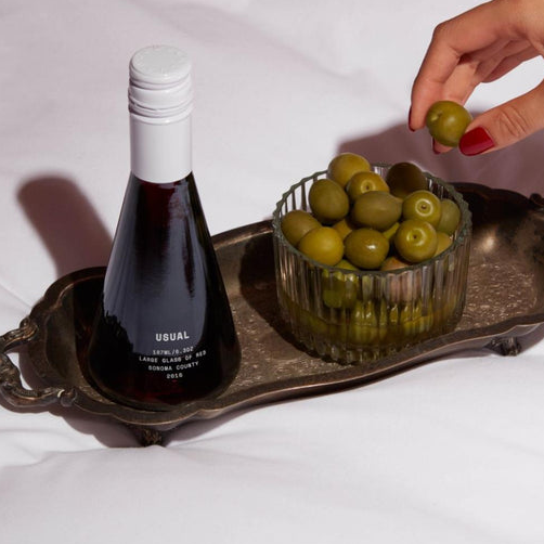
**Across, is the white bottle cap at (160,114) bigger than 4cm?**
No

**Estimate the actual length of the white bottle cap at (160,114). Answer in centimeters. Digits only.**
5.7

